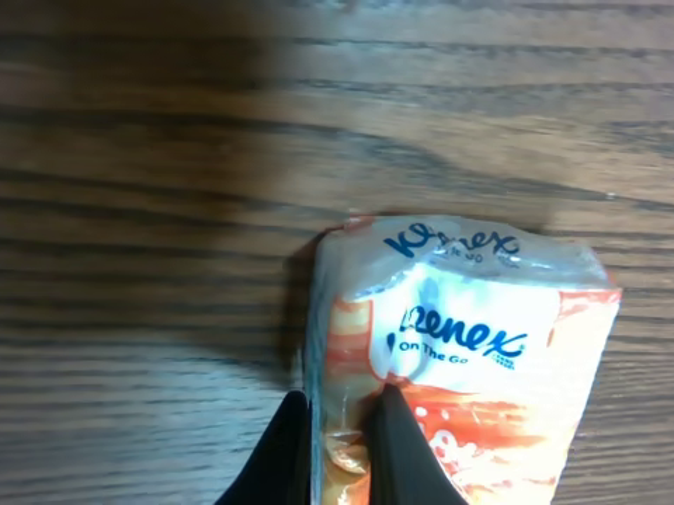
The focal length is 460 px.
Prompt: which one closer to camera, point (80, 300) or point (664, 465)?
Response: I'd say point (80, 300).

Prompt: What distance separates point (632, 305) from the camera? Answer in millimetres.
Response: It's about 116 mm away.

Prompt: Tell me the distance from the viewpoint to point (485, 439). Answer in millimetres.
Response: It's 90 mm away.

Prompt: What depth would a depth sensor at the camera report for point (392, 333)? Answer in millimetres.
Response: The depth is 80 mm.

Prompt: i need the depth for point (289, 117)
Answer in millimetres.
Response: 79 mm from the camera.

